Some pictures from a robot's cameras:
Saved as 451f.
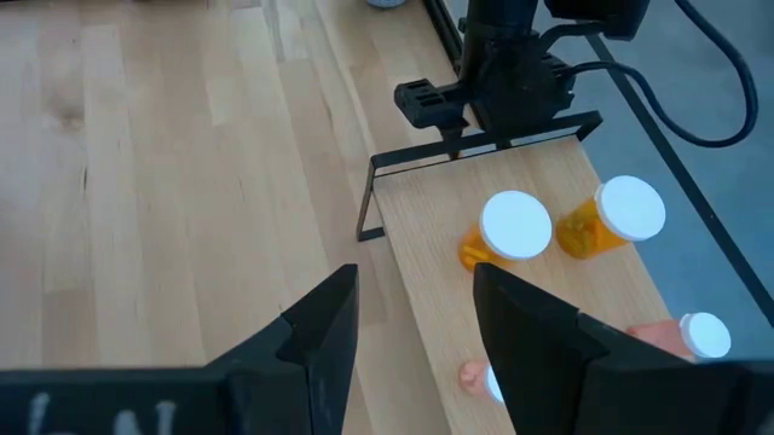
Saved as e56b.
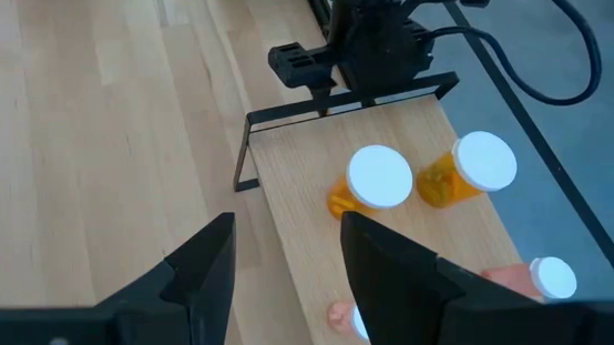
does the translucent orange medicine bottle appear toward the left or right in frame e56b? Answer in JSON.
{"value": "right"}
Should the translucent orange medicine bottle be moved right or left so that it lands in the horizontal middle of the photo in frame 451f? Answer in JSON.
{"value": "left"}
